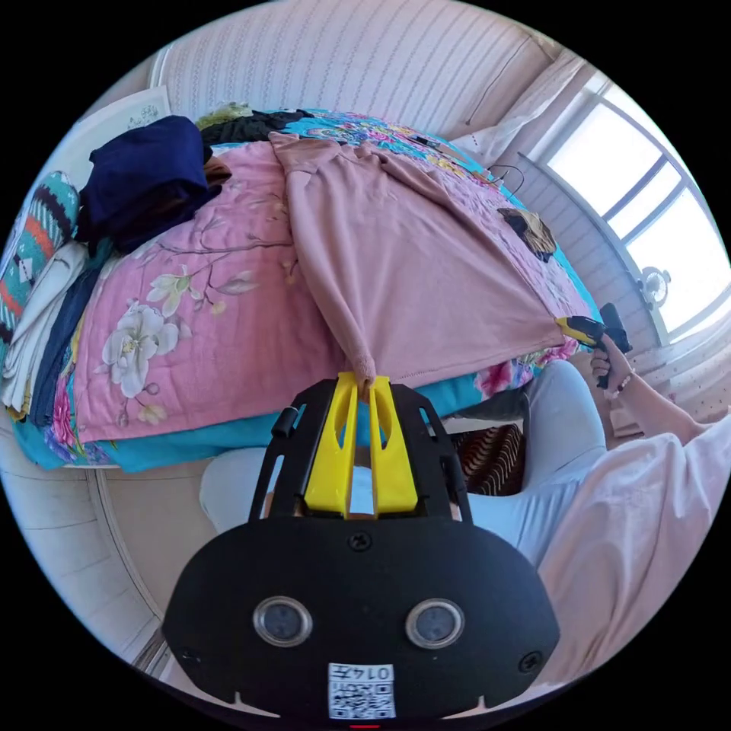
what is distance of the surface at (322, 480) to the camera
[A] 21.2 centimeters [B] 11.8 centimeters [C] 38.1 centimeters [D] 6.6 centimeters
D
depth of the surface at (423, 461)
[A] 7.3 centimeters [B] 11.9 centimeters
A
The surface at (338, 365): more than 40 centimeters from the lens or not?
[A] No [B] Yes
A
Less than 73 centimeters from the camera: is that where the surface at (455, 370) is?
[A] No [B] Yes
B
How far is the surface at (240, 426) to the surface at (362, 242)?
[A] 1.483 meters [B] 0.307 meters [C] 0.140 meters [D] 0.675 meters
B
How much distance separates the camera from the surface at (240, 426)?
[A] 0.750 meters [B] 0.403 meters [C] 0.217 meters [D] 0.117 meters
C
